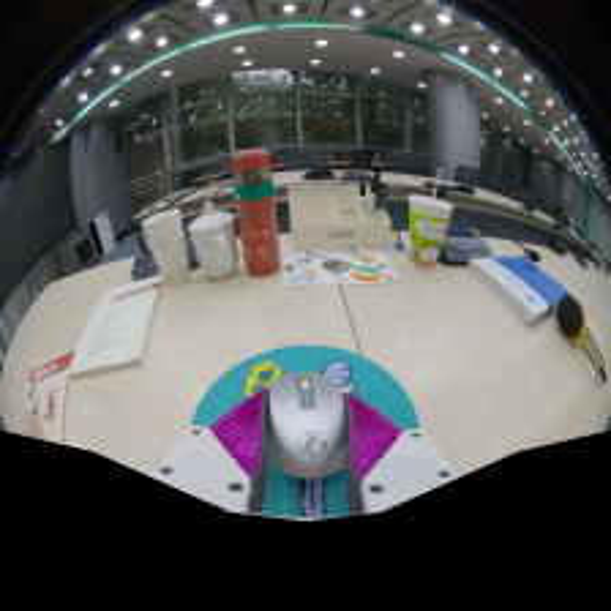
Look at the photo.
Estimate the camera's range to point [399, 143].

424.8 centimeters

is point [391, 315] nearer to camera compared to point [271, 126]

yes

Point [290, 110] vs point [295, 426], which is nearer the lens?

point [295, 426]

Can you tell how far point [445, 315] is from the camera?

31.8 centimeters

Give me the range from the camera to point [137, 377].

24.3 centimeters

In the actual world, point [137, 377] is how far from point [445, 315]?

44.7 centimeters

